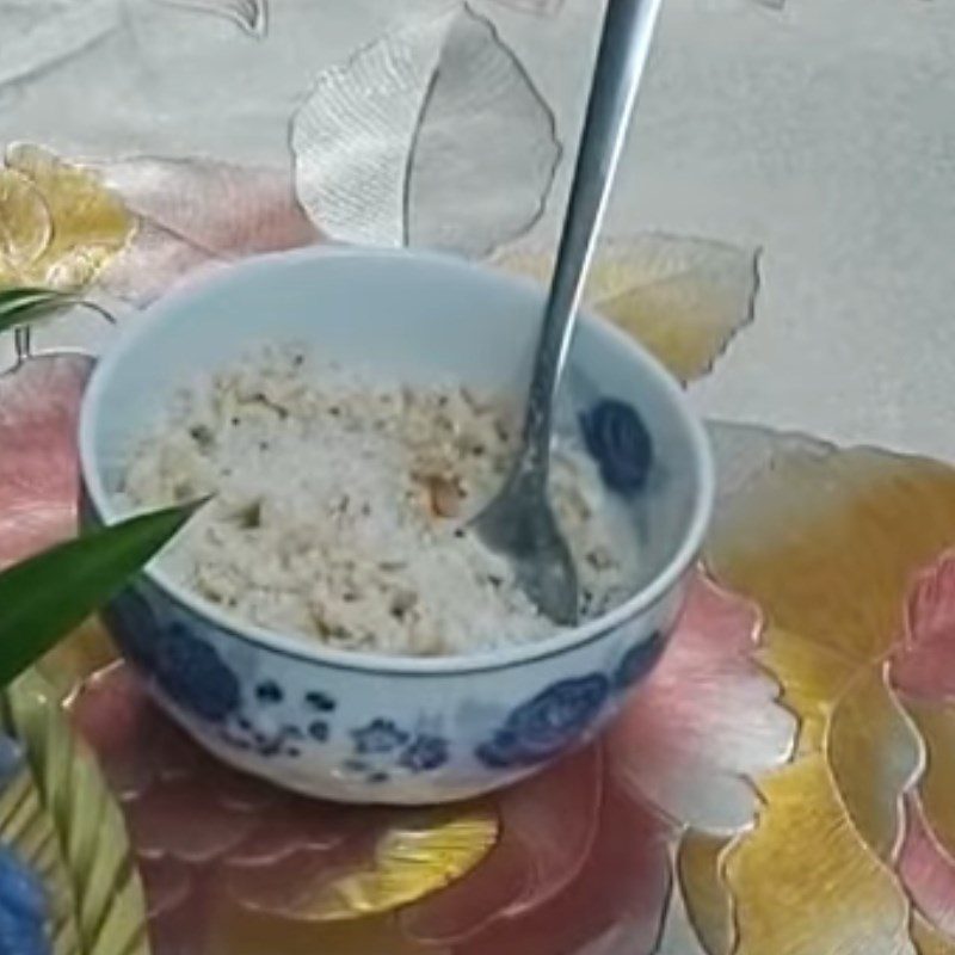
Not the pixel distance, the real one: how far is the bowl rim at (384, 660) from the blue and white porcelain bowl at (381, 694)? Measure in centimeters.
0.7 cm.
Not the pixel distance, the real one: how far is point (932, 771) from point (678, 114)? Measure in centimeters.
23.1 cm.
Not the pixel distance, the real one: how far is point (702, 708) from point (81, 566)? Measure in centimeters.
17.6 cm.
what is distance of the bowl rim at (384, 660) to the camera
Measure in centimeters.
71.1 cm.
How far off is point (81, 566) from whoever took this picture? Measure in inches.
25.5 in.
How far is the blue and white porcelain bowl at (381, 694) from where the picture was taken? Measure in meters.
0.714 m.
